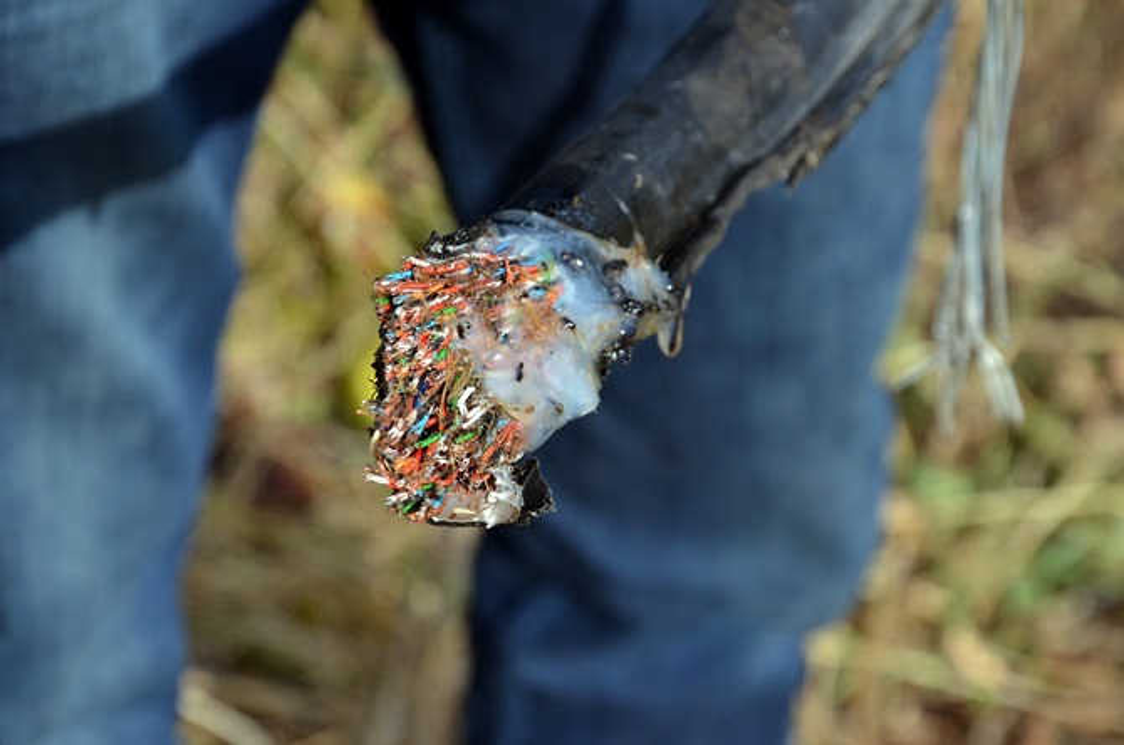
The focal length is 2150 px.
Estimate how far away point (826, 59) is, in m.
0.62
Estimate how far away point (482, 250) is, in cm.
53.8
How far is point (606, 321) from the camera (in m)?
0.56
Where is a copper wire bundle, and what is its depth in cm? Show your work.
Pixel: (497, 359)
Opposite edges: (390, 504), (591, 235)
Size in the image = √((591 - 390)² + (504 - 235)²) = 336 px
Real size ≈ 8.5 cm
Distance = focal length × real size / size in the image = 2150 × 8.5 / 336 = 54.4 cm
